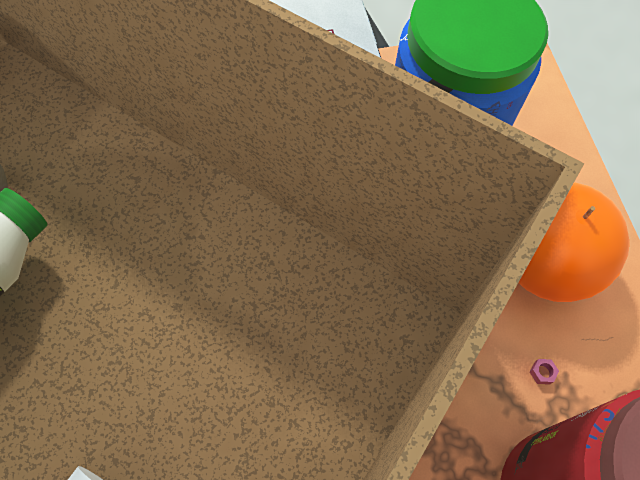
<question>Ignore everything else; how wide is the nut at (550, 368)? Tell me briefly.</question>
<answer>Just about 0.6 in.</answer>
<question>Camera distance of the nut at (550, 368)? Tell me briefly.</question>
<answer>Around 14.2 in.</answer>
